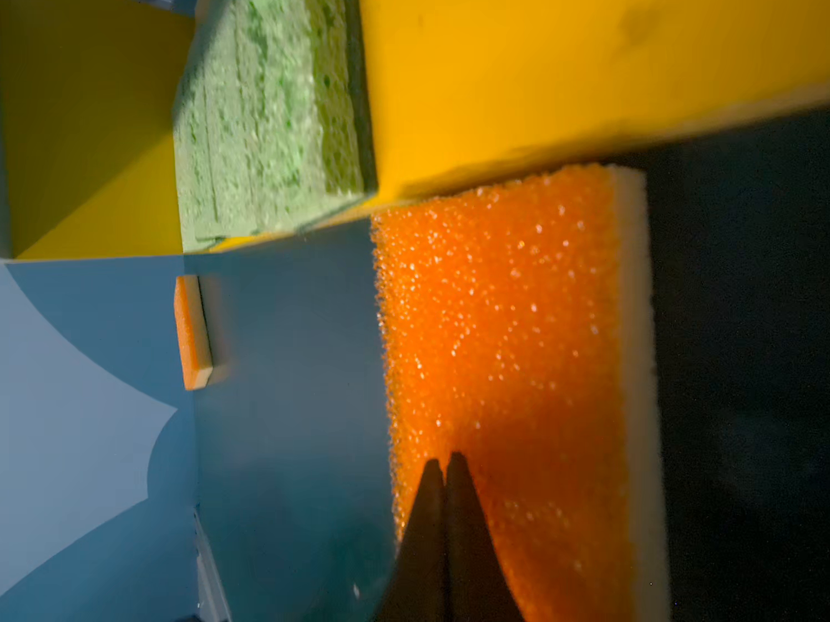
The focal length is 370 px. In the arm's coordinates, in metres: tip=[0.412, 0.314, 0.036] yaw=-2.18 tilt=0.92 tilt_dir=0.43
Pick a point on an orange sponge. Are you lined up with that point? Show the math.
Orange sponge: at (514, 267)
Where the gripper would land if lowered vertically: (492, 443)
Gap right in the picture: about 0.022 m
Gap up in the picture: about 0.051 m
Picture right, in the arm's axes = (cos(yaw), sin(yaw)) = (cos(-2.18), sin(-2.18)) = (-0.572, -0.820)
Picture up, in the arm's axes = (-sin(yaw), cos(yaw)) = (0.820, -0.572)
Move = gap right * picture right + gap up * picture up = 0.022 * (-0.572, -0.820) + 0.051 * (0.820, -0.572) = (0.029, -0.047) m
New position = tip + move = (0.412, 0.314) + (0.029, -0.047) = (0.441, 0.267) m
Distance to move = sqrt(0.029^2 + (-0.047)^2) = 0.055 m
Lined up (within 0.02 m)? 0.055 >= 0.02, so no
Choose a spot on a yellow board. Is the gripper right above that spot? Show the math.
Yellow board: at (92, 52)
Where the gripper would land if lowered vertically: (492, 443)
Gap right in the picture: about -0.325 m
Gap up in the picture: about 0.191 m
Picture right, in the arm's axes = (cos(yaw), sin(yaw)) = (cos(-2.18), sin(-2.18)) = (-0.572, -0.820)
Picture up, in the arm's axes = (-sin(yaw), cos(yaw)) = (0.820, -0.572)
Move = gap right * picture right + gap up * picture up = -0.325 * (-0.572, -0.820) + 0.191 * (0.820, -0.572) = (0.343, 0.157) m
New position = tip + move = (0.412, 0.314) + (0.343, 0.157) = (0.755, 0.471) m
Distance to move = sqrt(0.343^2 + 0.157^2) = 0.377 m
Lined up (within 0.02 m)? 0.377 >= 0.02, so no
